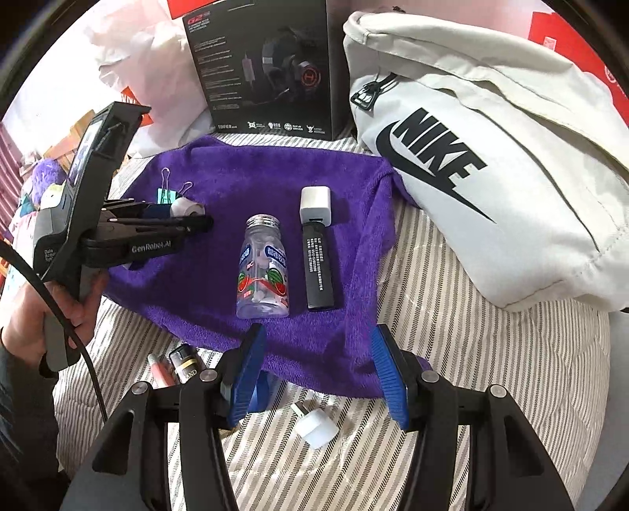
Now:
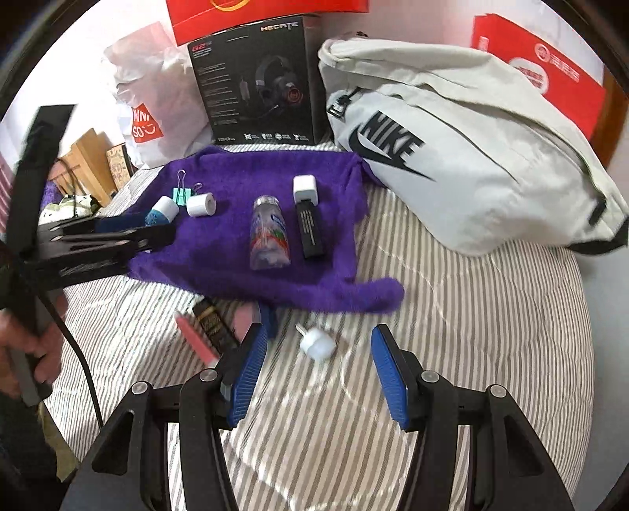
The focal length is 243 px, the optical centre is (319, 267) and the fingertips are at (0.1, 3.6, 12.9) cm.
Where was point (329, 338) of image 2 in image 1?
[331, 423]
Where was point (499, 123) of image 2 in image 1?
[587, 162]
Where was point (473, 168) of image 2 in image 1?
[549, 218]
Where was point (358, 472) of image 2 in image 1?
out of view
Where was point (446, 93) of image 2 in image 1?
[517, 99]
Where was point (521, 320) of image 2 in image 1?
[549, 388]
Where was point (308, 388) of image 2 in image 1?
[301, 469]
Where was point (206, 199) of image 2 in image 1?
[189, 211]
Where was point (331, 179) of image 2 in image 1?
[351, 191]
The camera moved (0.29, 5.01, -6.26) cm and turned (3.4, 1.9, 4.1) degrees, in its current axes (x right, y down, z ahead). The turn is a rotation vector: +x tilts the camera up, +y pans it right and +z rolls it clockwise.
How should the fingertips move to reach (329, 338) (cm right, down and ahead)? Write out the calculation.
In image 1: (331, 423)
Lens distortion: too large to triangulate
Depth ≈ 18.6 cm
Right of the camera ≈ 0.8 cm
Down from the camera ≈ 5.6 cm
Offset = (right, down, depth) - fingertips = (0.8, 5.6, 18.6) - (0.1, 3.6, 12.9) = (0.7, 2.0, 5.7) cm
Between the fingers? no
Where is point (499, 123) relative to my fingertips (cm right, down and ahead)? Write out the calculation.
In image 1: (587, 162)
Lens distortion: too large to triangulate
Depth ≈ 13.4 cm
Right of the camera ≈ 15.1 cm
Down from the camera ≈ -12.1 cm
Offset = (right, down, depth) - fingertips = (15.1, -12.1, 13.4) - (0.1, 3.6, 12.9) = (15.0, -15.7, 0.5) cm
Between the fingers? no
